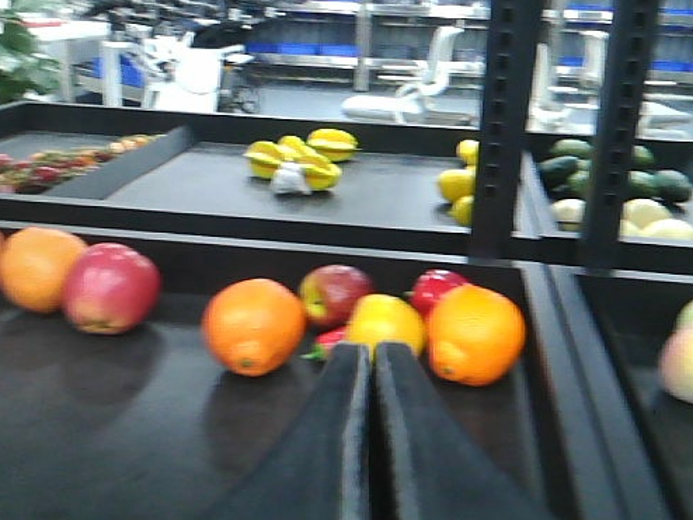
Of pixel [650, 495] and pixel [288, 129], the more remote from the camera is pixel [288, 129].
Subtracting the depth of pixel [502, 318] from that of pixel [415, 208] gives 21.6 in.
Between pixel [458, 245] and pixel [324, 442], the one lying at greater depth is pixel [458, 245].
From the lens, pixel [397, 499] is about 3.1 in away.
